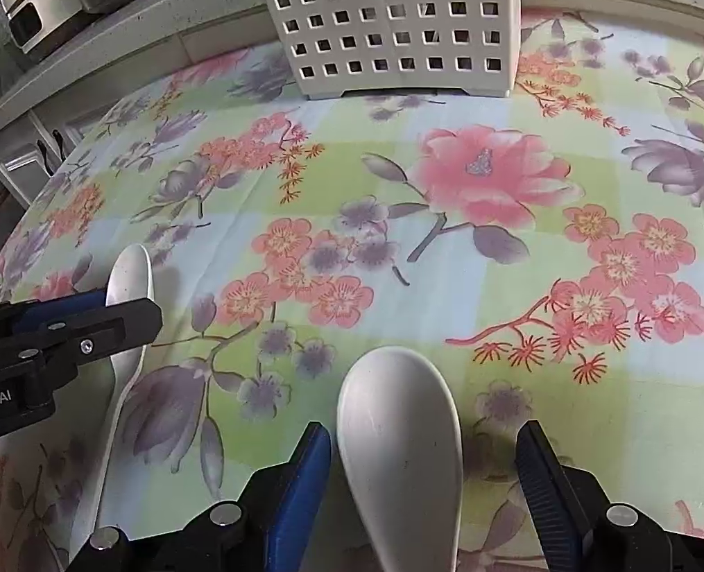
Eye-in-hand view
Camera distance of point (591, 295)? Approximately 14.0 centimeters.
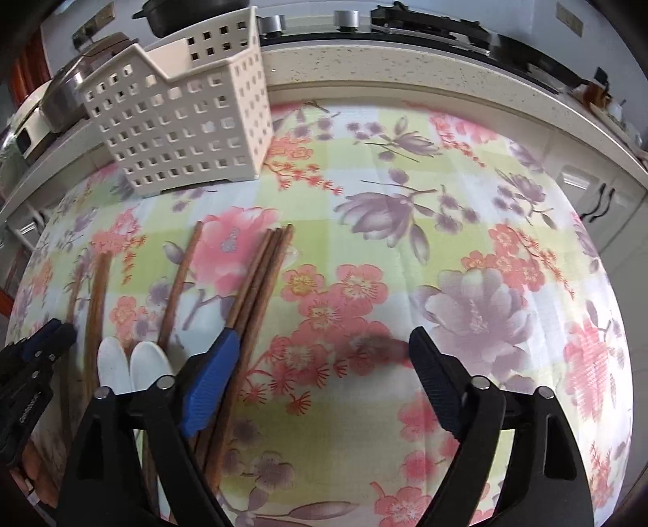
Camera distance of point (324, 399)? Approximately 10.9 centimeters.
